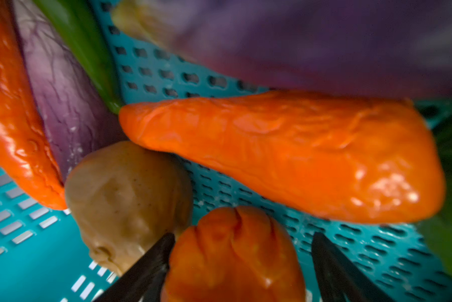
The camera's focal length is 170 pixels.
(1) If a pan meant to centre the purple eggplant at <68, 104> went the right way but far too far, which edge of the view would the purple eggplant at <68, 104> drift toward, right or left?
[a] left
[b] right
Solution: [b] right
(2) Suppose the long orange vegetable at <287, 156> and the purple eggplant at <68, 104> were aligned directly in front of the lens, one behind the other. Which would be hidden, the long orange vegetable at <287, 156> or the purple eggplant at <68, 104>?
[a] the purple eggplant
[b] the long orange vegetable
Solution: [a] the purple eggplant
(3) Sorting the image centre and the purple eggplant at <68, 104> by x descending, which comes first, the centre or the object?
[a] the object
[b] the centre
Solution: [b] the centre
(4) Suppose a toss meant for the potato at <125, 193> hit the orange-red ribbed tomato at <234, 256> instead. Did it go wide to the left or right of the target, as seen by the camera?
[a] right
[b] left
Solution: [a] right
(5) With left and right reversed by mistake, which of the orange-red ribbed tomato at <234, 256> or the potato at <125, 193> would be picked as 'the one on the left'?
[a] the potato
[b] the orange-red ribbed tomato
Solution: [b] the orange-red ribbed tomato
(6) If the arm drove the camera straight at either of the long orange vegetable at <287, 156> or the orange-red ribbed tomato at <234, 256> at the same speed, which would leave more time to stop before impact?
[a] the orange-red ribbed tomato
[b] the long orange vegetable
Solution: [a] the orange-red ribbed tomato
